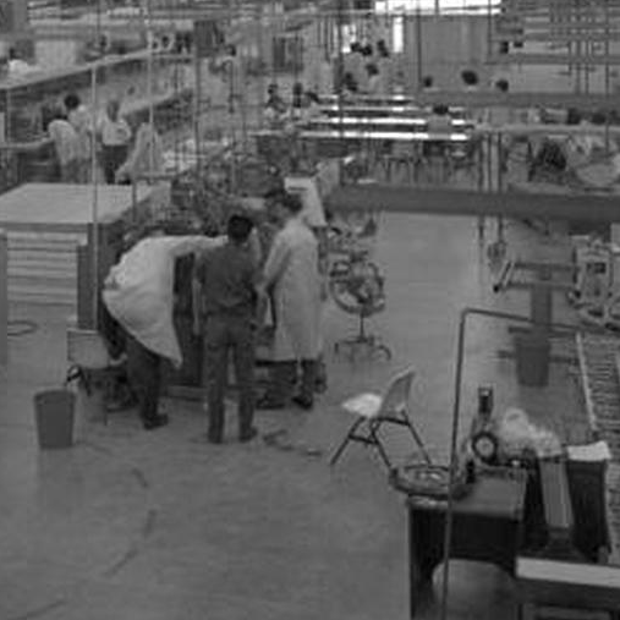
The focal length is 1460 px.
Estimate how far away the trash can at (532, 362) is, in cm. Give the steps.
Endpoints: (532, 330), (532, 388)
True size ≈ 41.7 cm
Size in pixels = 388 − 330 = 58 px
Depth = focal length × true size ÷ size in pixels = 1460 × 41.7 ÷ 58 = 1049.7 cm
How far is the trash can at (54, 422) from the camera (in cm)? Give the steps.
Endpoints: (54, 387), (54, 450)
True size ≈ 39.6 cm
Size in pixels = 450 − 387 = 63 px
Depth = focal length × true size ÷ size in pixels = 1460 × 39.6 ÷ 63 = 917.7 cm
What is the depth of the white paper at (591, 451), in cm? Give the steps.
Endpoints: (565, 451), (610, 451)
True size ≈ 20.6 cm
Size in pixels = 610 − 565 = 45 px
Depth = focal length × true size ÷ size in pixels = 1460 × 20.6 ÷ 45 = 668.4 cm
